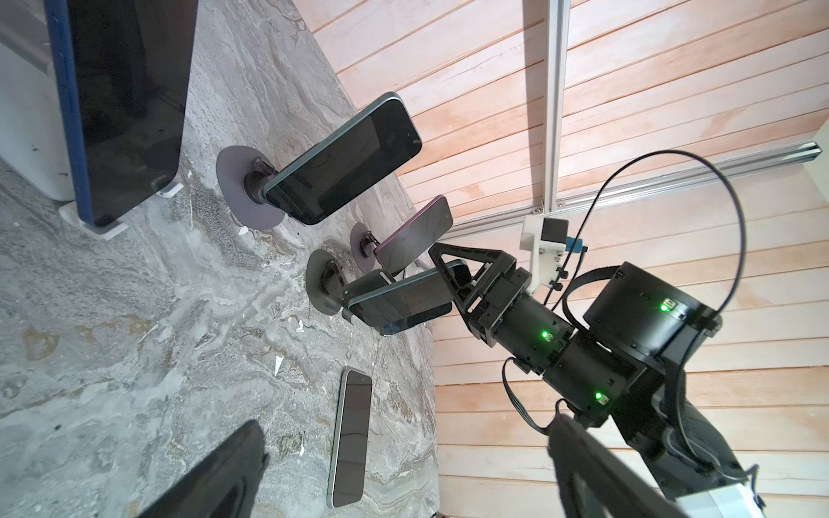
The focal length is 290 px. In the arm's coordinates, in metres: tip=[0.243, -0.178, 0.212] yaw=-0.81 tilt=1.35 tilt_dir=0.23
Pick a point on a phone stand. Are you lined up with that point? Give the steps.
Phone stand: at (324, 288)
Going straight down, the gripper lands at: (70, 445)
Offset right in the image ≈ 0.180 m
Offset up in the image ≈ 0.172 m
Image right, in the arm's axes = (cos(yaw), sin(yaw)) = (cos(-0.81), sin(-0.81)) = (0.689, -0.724)
Image up, in the arm's axes = (-sin(yaw), cos(yaw)) = (0.724, 0.689)
Move = offset right × image right + offset up × image up = 0.180 × (0.689, -0.724) + 0.172 × (0.724, 0.689) = (0.249, -0.012) m
Goal = tip + move = (0.243, -0.178) + (0.249, -0.012) = (0.492, -0.190) m
Distance to move = √(0.249² + (-0.012)²) = 0.249 m
Lined up (within 0.02 m)? 0.249 ≥ 0.02, so no
